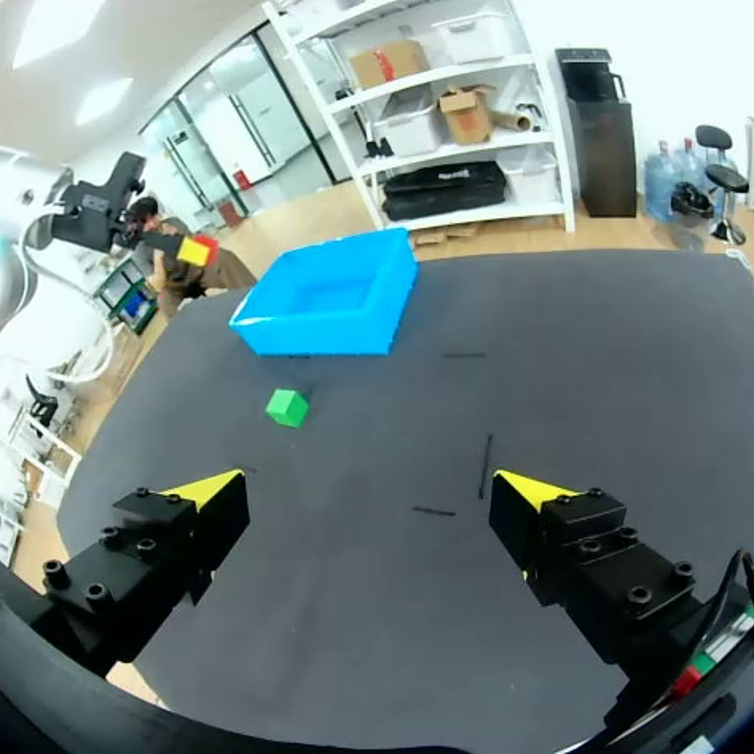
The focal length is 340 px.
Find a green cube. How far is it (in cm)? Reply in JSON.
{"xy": [287, 407], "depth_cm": 35.4}
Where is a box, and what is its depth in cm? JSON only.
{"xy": [329, 294], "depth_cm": 51.8}
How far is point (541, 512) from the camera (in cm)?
7.4
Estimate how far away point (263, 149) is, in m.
3.175
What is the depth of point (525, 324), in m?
0.339
